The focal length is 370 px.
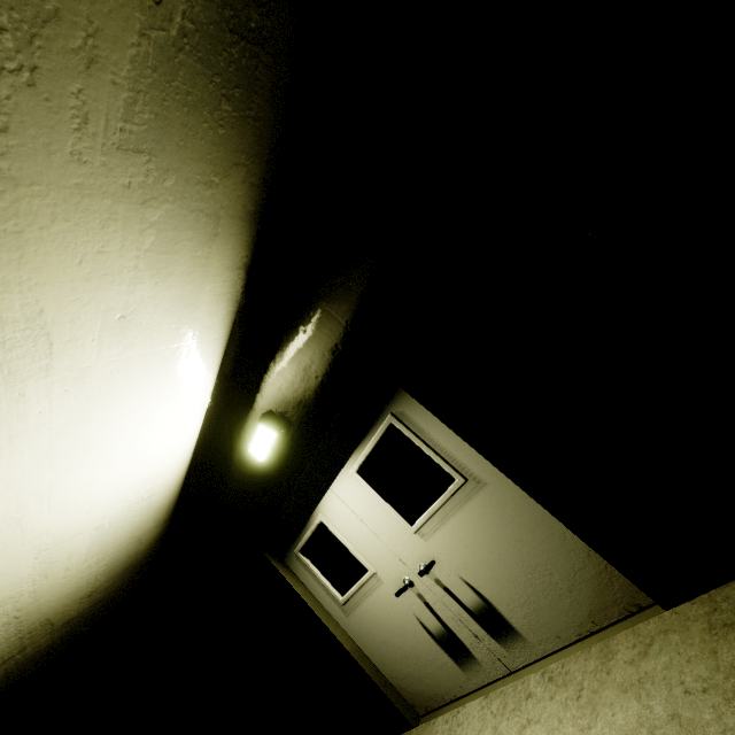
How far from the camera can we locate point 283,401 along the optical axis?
3.51 meters

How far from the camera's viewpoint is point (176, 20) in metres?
1.50

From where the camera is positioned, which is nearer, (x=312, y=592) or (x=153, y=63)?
(x=153, y=63)

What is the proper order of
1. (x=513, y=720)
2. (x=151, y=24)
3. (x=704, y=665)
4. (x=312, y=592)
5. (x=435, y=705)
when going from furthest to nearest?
(x=312, y=592) > (x=435, y=705) > (x=513, y=720) > (x=704, y=665) > (x=151, y=24)

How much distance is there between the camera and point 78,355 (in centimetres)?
214

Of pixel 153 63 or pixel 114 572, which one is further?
pixel 114 572

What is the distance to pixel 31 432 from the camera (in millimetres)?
2234

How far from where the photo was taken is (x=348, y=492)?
3.53 m

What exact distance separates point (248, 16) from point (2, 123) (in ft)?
3.67

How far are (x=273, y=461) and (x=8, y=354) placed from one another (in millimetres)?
2388

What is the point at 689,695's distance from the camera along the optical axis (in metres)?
1.76

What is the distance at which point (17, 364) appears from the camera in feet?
6.26

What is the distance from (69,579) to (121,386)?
2.61 metres

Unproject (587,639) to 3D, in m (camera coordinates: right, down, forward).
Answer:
(1.58, 1.95, 2.64)

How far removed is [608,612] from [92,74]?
13.3ft

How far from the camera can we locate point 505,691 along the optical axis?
116 inches

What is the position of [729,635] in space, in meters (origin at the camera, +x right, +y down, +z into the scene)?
(1.77, 1.31, 1.80)

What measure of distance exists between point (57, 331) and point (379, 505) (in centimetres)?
269

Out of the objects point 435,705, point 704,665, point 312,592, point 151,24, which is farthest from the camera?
point 312,592

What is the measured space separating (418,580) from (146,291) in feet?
10.5

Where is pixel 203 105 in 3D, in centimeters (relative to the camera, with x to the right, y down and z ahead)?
(-79, -127, 178)

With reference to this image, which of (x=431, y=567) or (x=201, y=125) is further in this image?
(x=431, y=567)

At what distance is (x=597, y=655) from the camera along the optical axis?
7.91 ft
